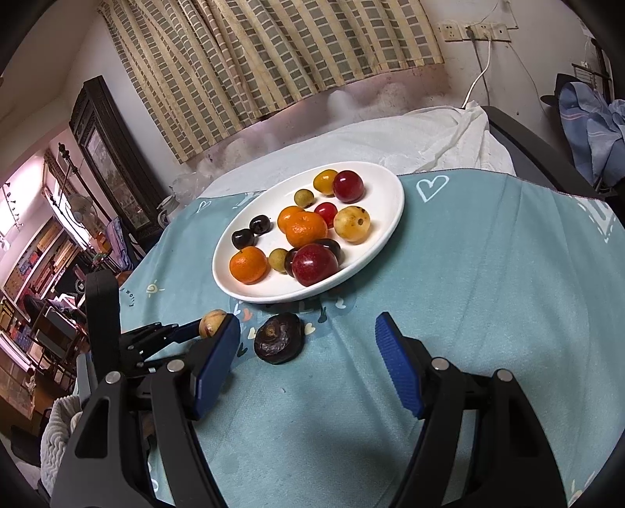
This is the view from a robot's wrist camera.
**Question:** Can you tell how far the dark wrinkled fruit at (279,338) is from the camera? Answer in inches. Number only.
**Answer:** 8

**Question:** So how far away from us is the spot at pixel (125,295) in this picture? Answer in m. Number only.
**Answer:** 0.43

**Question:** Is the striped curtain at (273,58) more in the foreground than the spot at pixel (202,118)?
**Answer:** yes

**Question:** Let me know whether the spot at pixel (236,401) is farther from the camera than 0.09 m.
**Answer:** yes

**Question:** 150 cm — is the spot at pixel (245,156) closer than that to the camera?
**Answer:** yes

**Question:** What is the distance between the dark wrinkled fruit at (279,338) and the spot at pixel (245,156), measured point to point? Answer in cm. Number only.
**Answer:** 124

